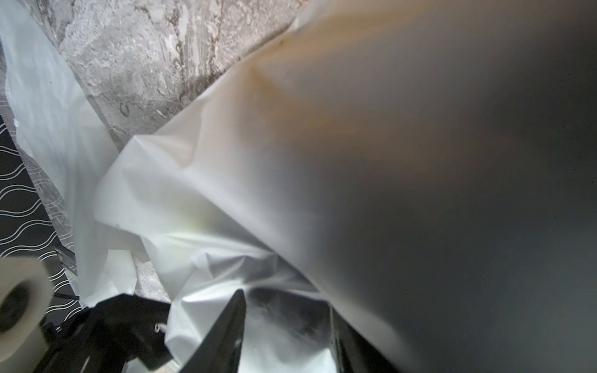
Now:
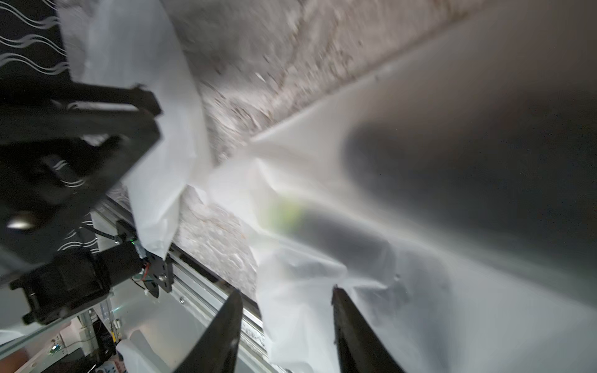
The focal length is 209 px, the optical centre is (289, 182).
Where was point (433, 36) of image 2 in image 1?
[309, 30]
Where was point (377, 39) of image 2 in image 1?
[253, 45]
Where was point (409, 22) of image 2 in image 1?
[280, 19]
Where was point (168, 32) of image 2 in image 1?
[66, 75]
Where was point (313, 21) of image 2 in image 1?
[187, 37]
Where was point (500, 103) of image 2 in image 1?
[401, 102]
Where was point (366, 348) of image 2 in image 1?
on the gripper
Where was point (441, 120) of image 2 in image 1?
[344, 132]
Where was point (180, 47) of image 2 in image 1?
[80, 90]
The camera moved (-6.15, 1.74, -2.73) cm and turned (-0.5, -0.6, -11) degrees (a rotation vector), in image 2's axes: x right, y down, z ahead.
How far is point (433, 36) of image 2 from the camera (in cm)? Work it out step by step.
Same point in image 1: (309, 30)
Lens distortion: small, but non-square pixels can throw off triangulation
Depth by eye: about 12.0 cm
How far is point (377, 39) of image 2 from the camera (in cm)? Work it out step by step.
Same point in image 1: (253, 45)
Lens distortion: small, but non-square pixels can throw off triangulation
Depth by eye: about 13.5 cm
